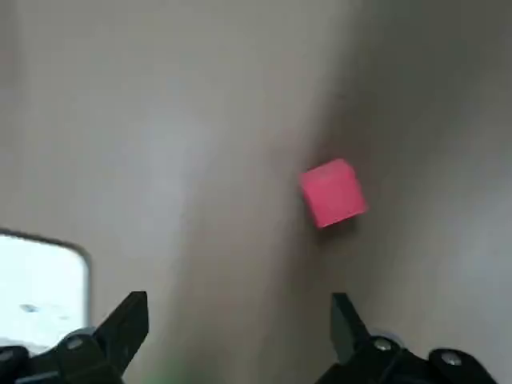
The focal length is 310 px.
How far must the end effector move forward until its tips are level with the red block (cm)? 21.7 cm.
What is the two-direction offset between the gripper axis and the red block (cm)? Right 9.2 cm / up 3.3 cm.
